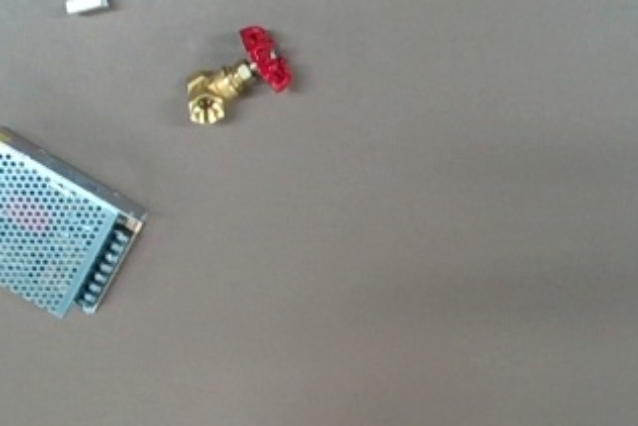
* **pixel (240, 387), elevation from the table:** 0.0 centimeters
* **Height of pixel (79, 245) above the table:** 3.2 centimeters
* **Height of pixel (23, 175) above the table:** 3.6 centimeters
